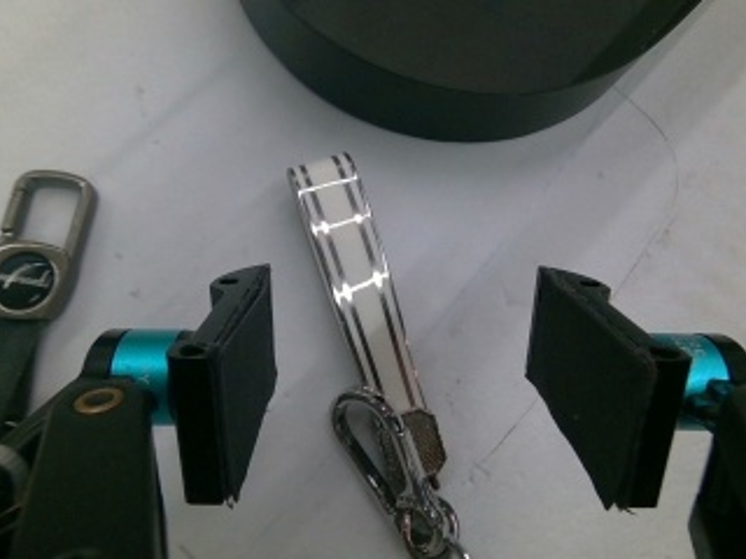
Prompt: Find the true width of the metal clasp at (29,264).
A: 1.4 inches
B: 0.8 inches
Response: B

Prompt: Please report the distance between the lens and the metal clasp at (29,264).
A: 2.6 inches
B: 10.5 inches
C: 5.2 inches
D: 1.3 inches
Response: C

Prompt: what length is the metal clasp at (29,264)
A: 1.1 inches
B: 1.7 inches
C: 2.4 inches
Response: B

